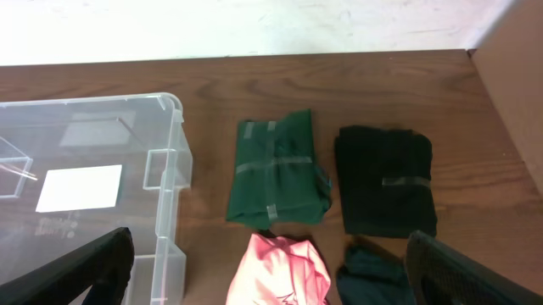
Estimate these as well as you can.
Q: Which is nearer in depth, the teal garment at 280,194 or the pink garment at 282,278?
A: The pink garment
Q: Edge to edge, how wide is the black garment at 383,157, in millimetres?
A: 132 mm
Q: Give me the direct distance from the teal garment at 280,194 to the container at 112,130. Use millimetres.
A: 275 mm
